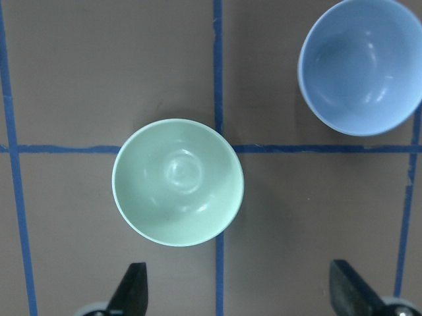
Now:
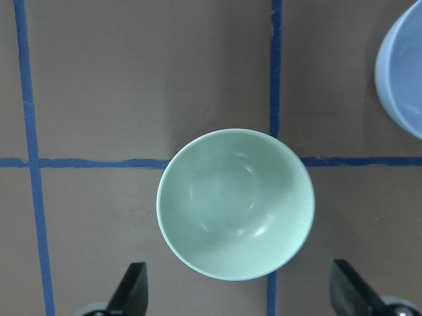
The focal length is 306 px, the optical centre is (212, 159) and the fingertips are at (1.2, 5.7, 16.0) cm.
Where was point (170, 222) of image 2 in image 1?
[126, 199]
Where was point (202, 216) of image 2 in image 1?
[156, 195]
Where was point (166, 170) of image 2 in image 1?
[119, 153]
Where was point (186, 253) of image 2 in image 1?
[141, 225]
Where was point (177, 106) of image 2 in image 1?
[134, 100]
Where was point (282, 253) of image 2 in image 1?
[220, 224]
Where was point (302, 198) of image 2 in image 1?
[236, 179]
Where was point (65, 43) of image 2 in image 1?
[38, 46]
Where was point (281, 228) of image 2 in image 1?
[220, 205]
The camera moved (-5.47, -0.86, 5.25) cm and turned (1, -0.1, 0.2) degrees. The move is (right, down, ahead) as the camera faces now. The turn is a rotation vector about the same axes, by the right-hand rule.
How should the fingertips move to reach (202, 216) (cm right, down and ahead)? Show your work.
In image 1: (156, 195)
Lens distortion: small
Corrected for the turn = (156, 195) rotated by (-1, 0.1, -0.2) degrees = (157, 201)
Disparity in x = 157 - 202 = -45 px
Pixels from centre = 157 - 212 = -55 px
Depth = (focal length * move right - pixels from centre * move ahead) / disparity = (306 * (-5.47) - (-55) * 5.25) / (-45) = (-1673.82 - (-288.75)) / (-45) = -1385.07 / (-45) = 30.8 cm
Right of the camera = (x - centre x) * depth / focal length = (202 - 212) * 30.8 / 306 = -1.0 cm
Down from the camera = (y - centre y) * depth / focal length = (216 - 159) * 30.8 / 306 = 5.7 cm
Offset = (right, down, depth) - fingertips = (-1.0, 5.7, 30.8) - (1.2, 5.7, 16.0) = (-2.2, 0.0, 14.8) cm
Between the fingers? no
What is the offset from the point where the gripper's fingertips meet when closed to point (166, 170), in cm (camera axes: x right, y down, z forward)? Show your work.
In image 1: (119, 153)
Lens distortion: small
Corrected for the turn = (119, 153) rotated by (-1, 0.1, -0.2) degrees = (120, 159)
Disparity in x = 120 - 166 = -46 px
Pixels from centre = 120 - 212 = -92 px
Depth = (focal length * move right - pixels from centre * move ahead) / disparity = (306 * (-5.47) - (-92) * 5.25) / (-46) = (-1673.82 - (-483)) / (-46) = -1190.82 / (-46) = 25.9 cm
Right of the camera = (x - centre x) * depth / focal length = (166 - 212) * 25.9 / 306 = -3.9 cm
Down from the camera = (y - centre y) * depth / focal length = (170 - 159) * 25.9 / 306 = 0.9 cm
Offset = (right, down, depth) - fingertips = (-3.9, 0.9, 25.9) - (1.2, 5.7, 16.0) = (-5.1, -4.8, 9.9) cm
Between the fingers? no
